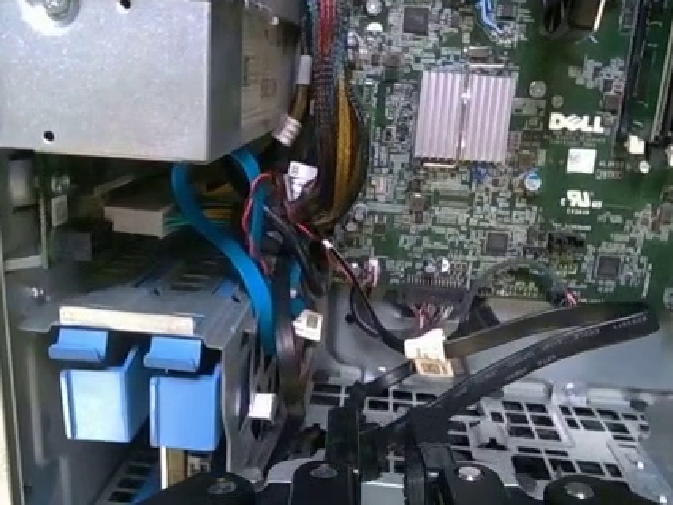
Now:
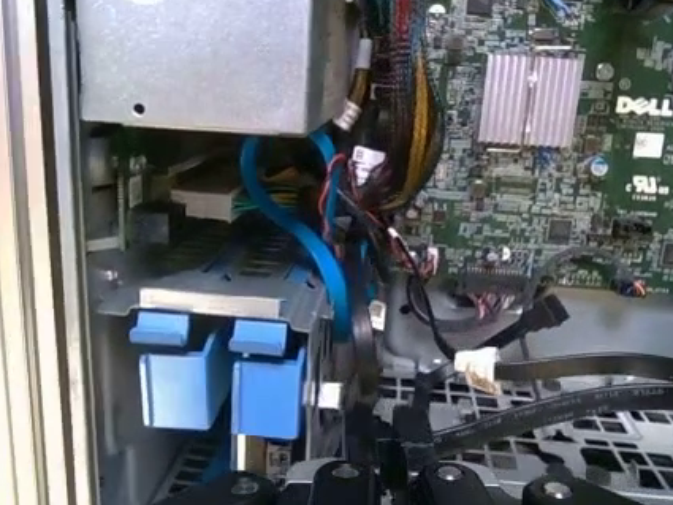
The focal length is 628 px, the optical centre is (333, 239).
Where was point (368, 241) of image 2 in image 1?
[297, 256]
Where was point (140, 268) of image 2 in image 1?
[68, 283]
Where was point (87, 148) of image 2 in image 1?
[6, 170]
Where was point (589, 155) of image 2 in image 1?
[524, 170]
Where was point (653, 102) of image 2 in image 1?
[585, 118]
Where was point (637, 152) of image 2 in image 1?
[570, 167]
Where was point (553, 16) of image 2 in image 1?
[487, 35]
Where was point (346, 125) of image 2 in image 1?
[286, 140]
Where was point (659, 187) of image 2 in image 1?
[592, 201]
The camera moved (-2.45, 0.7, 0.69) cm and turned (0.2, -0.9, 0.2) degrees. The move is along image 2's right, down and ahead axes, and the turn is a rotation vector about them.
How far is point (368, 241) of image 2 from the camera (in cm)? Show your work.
Match in image 1: (297, 256)
Lens distortion: small
Without the rotation = (297, 256) rotated by (-0.2, 0.9, -0.2) degrees = (307, 258)
Disparity in x = 307 - 368 = -61 px
Pixels from centre = 307 - 333 = -26 px
Depth = (focal length × move right - pixels from centre × move ahead) / disparity = (628 × (-2.45) - (-26) × 0.69) / (-61) = (-1538.6 - (-17.94)) / (-61) = -1520.66 / (-61) = 24.9 cm
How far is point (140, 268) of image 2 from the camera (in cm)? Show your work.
Match in image 1: (68, 283)
Lens distortion: small
Without the rotation = (68, 283) rotated by (-0.2, 0.9, -0.2) degrees = (80, 286)
Disparity in x = 80 - 140 = -60 px
Pixels from centre = 80 - 333 = -253 px
Depth = (focal length × move right - pixels from centre × move ahead) / disparity = (628 × (-2.45) - (-253) × 0.69) / (-60) = (-1538.6 - (-174.57)) / (-60) = -1364.03 / (-60) = 22.7 cm
